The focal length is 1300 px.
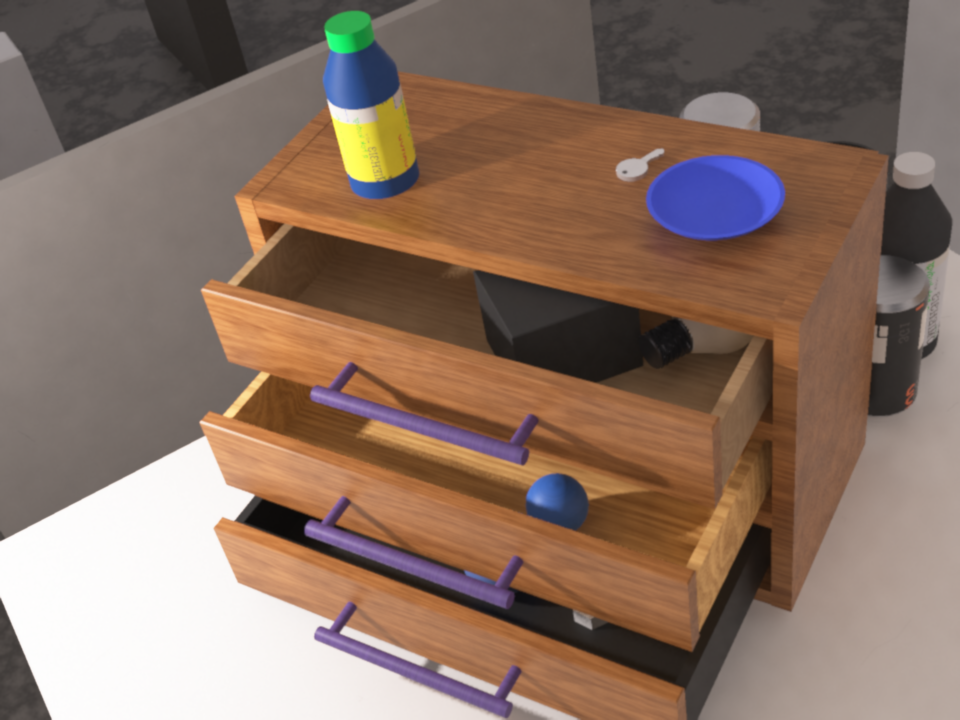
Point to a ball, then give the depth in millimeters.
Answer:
[558, 501], 853 millimeters

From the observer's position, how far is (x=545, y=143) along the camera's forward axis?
91.9 cm

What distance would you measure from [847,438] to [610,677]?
0.278m

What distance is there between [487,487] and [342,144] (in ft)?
0.852

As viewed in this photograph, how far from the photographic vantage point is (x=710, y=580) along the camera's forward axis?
0.808m

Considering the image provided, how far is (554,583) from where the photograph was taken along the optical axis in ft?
2.715

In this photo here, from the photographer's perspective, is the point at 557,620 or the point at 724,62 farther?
the point at 724,62

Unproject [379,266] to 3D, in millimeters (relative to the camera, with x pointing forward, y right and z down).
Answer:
(982, -76, -71)

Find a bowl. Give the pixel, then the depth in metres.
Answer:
(715, 197), 0.839 metres

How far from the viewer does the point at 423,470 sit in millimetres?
943

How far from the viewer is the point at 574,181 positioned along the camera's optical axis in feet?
2.889

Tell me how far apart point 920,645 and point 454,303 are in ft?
1.325

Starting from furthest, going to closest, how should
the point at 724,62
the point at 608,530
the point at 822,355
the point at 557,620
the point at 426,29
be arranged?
the point at 724,62 → the point at 426,29 → the point at 557,620 → the point at 608,530 → the point at 822,355

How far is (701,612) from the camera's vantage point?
0.807 meters

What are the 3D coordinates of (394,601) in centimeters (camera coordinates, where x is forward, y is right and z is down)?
(89.6, -5.9, 16.7)

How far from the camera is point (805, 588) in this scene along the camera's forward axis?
0.947 metres

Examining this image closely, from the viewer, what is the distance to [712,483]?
75.3cm

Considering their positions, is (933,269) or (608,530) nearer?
(608,530)

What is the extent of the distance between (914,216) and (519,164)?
1.065 feet
